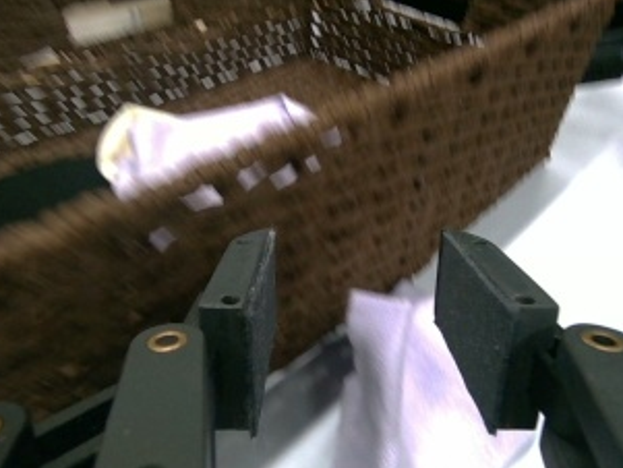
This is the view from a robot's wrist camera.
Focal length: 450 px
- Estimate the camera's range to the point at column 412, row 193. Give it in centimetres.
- Approx. 20 cm
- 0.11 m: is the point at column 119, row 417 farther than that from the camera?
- No
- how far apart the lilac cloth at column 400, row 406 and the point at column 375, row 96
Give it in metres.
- Approx. 0.12 m
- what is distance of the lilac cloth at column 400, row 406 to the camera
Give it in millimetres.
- Approx. 175 mm
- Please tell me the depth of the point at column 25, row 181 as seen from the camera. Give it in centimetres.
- Approx. 27 cm
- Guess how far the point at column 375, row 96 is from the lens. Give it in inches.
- Approx. 6 in
